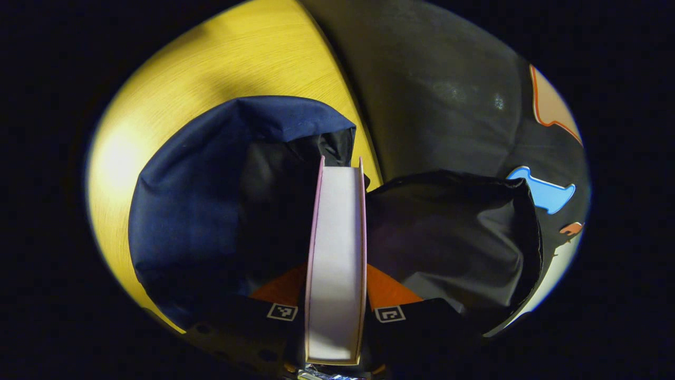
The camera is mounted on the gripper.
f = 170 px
Prompt: At what distance from the camera does the book at (335, 264) appear (mm)? Use a full sentence.
Response: The camera sees the book at (335, 264) at a depth of 97 mm.

Prompt: Need to know the nearer one: pixel (350, 287) or pixel (418, 306). Use a full sentence.
Response: Looking at pixel (350, 287) and pixel (418, 306), the camera sits closer to pixel (418, 306).

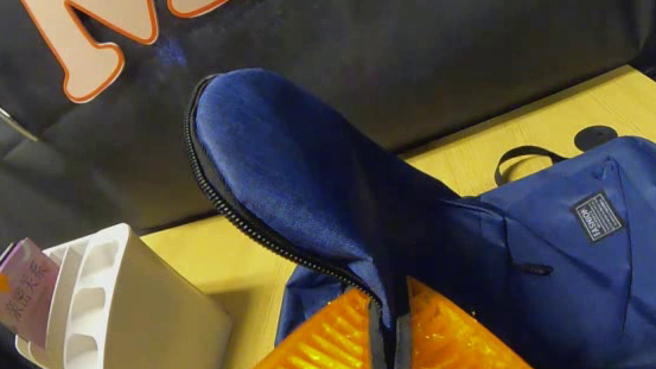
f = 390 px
Prompt: At what distance from the camera does the blue fabric schoolbag at (647, 258) appear (mm)? Use a full sentence.
Response: The camera sees the blue fabric schoolbag at (647, 258) at a depth of 201 mm.

Prompt: Need to know the nearer one: pixel (266, 151) or pixel (332, 339). Use a full sentence.
Response: Looking at pixel (266, 151) and pixel (332, 339), the camera sits closer to pixel (332, 339).

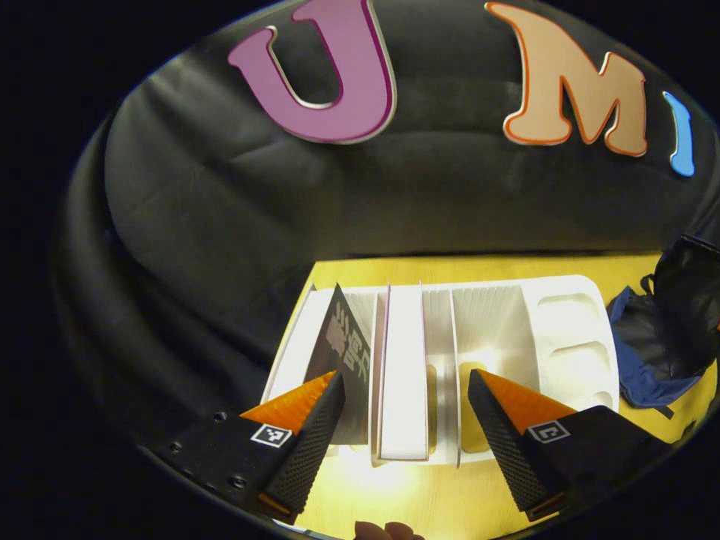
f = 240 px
Prompt: At what distance from the camera does the white plastic slotted bookshelf at (570, 337) appear (mm)? Use a full sentence.
Response: The camera sees the white plastic slotted bookshelf at (570, 337) at a depth of 161 mm.

Prompt: Need to know the nearer one: pixel (274, 217) or pixel (509, 362). Use a full sentence.
Response: Looking at pixel (274, 217) and pixel (509, 362), the camera sits closer to pixel (509, 362).

